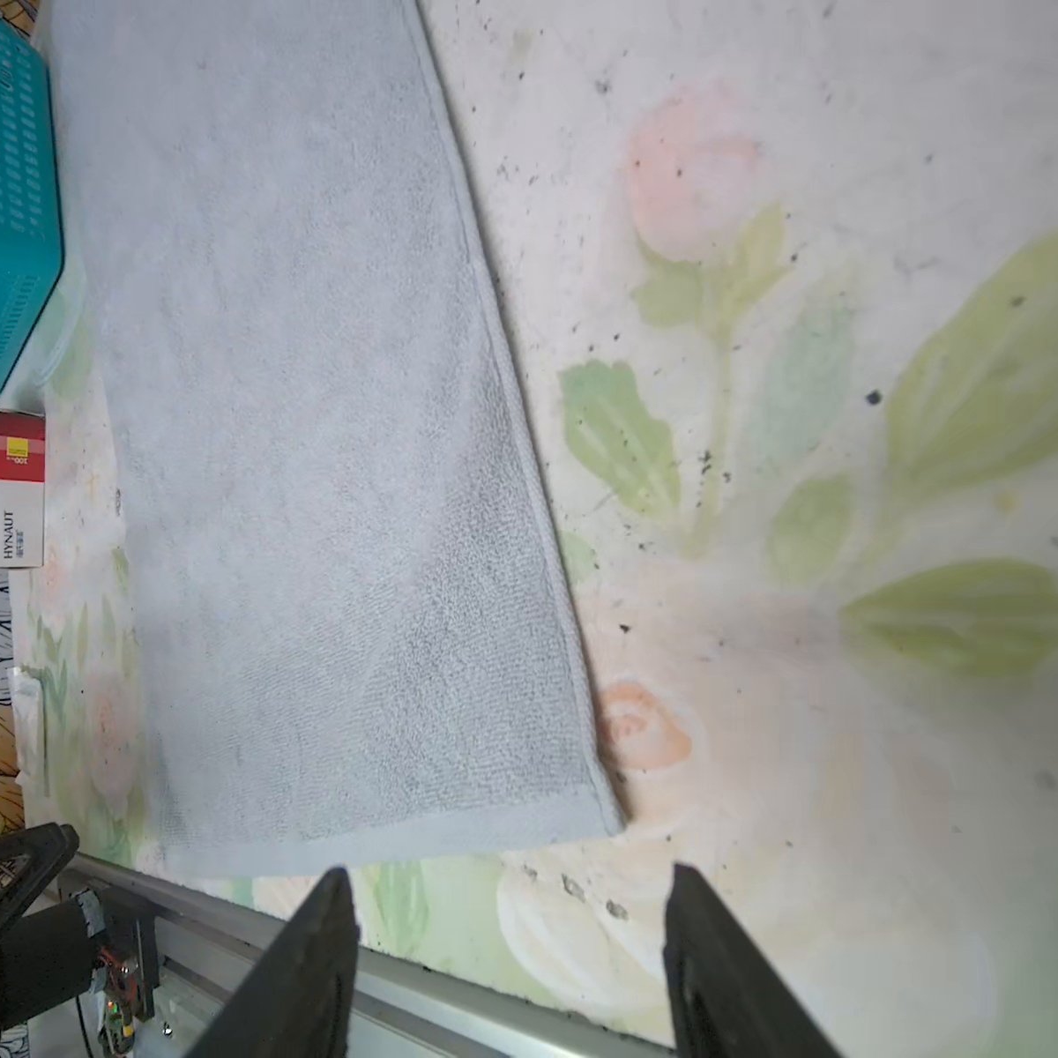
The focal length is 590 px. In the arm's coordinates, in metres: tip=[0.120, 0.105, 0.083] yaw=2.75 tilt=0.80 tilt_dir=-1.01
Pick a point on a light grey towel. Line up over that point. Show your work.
Light grey towel: at (369, 685)
Going straight down, the gripper lands at: (695, 758)
Gap right in the image ≈ -0.136 m
Gap up in the image ≈ -0.002 m
Image right, in the arm's axes = (cos(yaw), sin(yaw)) = (cos(2.75), sin(2.75)) = (-0.924, 0.382)
Image up, in the arm's axes = (-sin(yaw), cos(yaw)) = (-0.382, -0.924)
Move = gap right × image right + gap up × image up = -0.136 × (-0.924, 0.382) + (-0.002) × (-0.382, -0.924) = (0.126, -0.050) m
Goal = tip + move = (0.120, 0.105) + (0.126, -0.050) = (0.246, 0.055) m
Distance to move = √(0.126² + (-0.050)²) = 0.136 m
Lined up before the move (within 0.02 m)? 0.136 ≥ 0.02, so no
